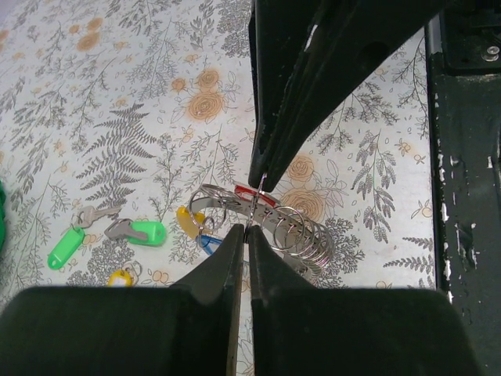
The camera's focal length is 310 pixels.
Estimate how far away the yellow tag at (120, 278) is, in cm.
29.6
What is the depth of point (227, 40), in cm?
39.2
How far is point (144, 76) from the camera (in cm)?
39.9
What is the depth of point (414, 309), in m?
0.032
